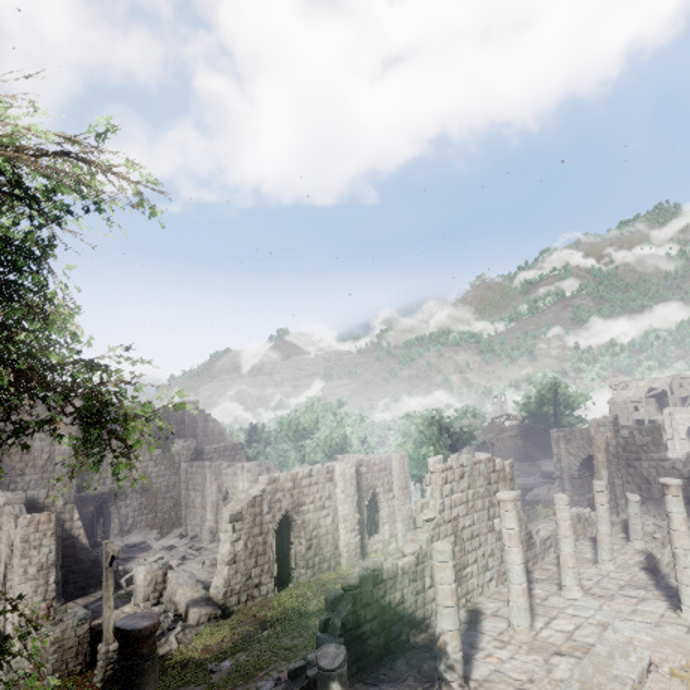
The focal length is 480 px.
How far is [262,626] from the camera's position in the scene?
20.5 meters

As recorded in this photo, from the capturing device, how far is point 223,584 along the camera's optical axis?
73.9ft

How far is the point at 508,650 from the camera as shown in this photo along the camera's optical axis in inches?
488

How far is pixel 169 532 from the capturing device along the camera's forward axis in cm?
4071

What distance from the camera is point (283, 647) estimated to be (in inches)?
712

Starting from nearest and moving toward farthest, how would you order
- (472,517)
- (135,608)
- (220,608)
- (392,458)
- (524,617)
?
1. (524,617)
2. (472,517)
3. (220,608)
4. (135,608)
5. (392,458)

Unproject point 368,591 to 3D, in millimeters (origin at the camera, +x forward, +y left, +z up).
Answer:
(12723, -691, -6755)

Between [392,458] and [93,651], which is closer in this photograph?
[93,651]

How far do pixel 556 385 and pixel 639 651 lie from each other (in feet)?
215

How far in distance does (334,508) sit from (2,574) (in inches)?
662

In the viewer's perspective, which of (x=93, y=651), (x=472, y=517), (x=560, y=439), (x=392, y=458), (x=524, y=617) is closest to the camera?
(x=524, y=617)

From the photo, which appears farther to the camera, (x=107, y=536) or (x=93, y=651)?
(x=107, y=536)

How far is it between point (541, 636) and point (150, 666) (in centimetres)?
1100

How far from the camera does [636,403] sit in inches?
2635

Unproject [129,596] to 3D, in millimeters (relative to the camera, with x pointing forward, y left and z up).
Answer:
(26192, 11462, -13662)

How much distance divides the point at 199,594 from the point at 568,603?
16.4 metres

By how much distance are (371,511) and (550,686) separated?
19641 millimetres

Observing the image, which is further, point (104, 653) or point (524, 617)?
point (104, 653)

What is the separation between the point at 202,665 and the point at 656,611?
15606mm

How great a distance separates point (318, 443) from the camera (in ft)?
130

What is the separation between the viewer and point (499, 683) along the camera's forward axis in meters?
11.0

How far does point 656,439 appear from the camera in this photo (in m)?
32.9

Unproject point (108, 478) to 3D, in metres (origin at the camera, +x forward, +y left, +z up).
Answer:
(38.45, 18.25, -10.61)
